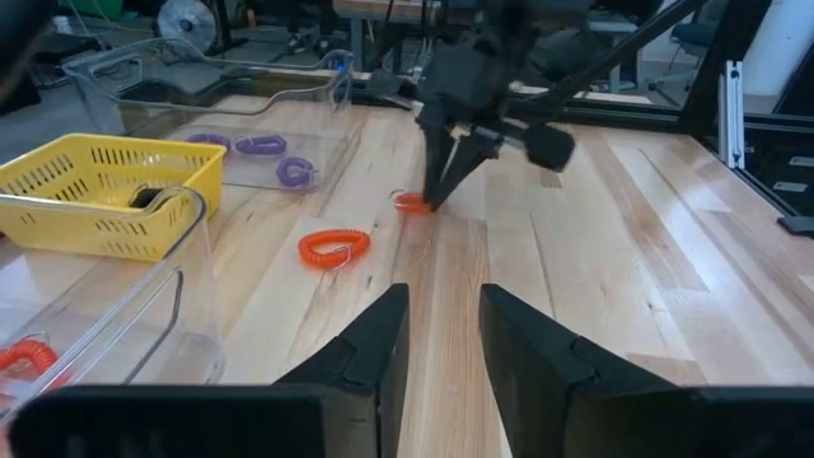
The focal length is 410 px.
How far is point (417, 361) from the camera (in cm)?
26.1
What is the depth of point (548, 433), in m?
0.068
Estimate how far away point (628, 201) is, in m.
0.444
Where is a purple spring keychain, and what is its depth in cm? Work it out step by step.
Location: (295, 169)
Edge pixels: (276, 171), (316, 171)
Span in the image = 316 - 276 = 40 px
Physical span ≈ 4.1 cm
Depth = focal length × physical span / span in the image = 410 × 4.1 / 40 = 42.0 cm
